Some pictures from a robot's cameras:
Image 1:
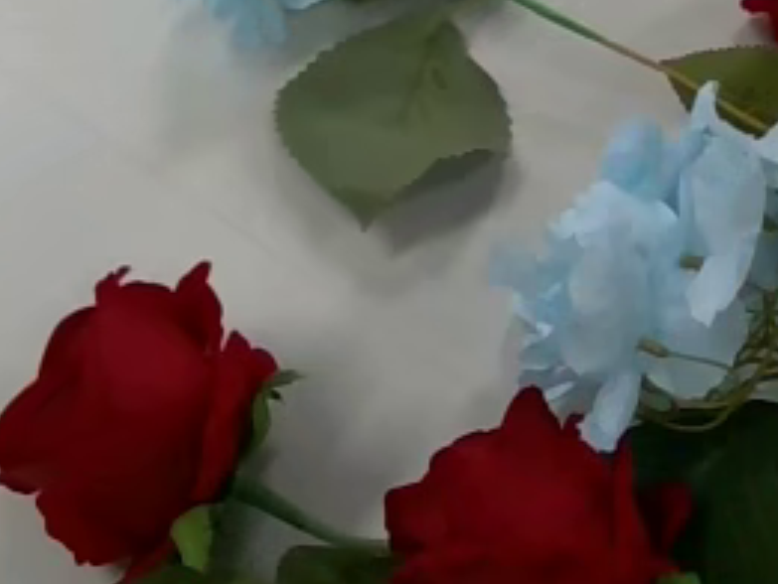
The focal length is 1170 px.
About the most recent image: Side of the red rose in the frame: left.
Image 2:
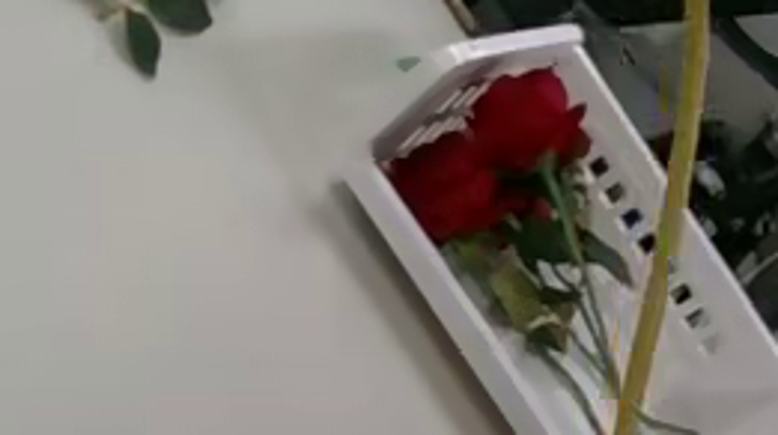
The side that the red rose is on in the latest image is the right.
